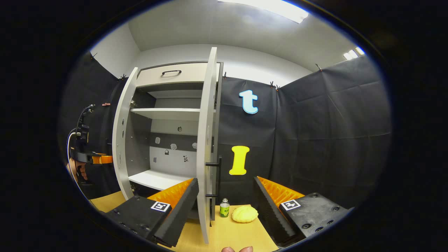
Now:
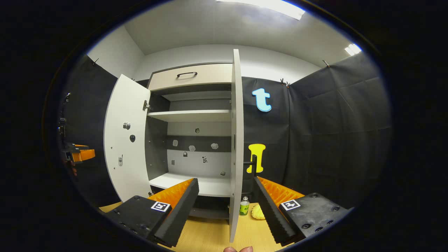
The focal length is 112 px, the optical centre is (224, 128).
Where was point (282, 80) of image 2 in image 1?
[272, 83]
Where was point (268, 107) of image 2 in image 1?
[255, 109]
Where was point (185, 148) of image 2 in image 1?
[167, 146]
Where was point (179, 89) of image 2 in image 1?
[163, 86]
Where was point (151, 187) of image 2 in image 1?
[131, 182]
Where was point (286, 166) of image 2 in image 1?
[271, 169]
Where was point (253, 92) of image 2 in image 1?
[240, 93]
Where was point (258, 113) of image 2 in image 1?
[243, 115]
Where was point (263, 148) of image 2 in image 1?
[247, 151]
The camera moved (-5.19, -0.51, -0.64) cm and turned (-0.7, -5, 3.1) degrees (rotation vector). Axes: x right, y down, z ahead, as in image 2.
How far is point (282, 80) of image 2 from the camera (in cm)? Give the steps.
Match in image 1: (272, 83)
Lens distortion: too large to triangulate
Depth by eye ≈ 98.7 cm
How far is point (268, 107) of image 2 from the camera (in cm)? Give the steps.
Match in image 1: (255, 109)
Lens distortion: too large to triangulate
Depth by eye ≈ 92.4 cm
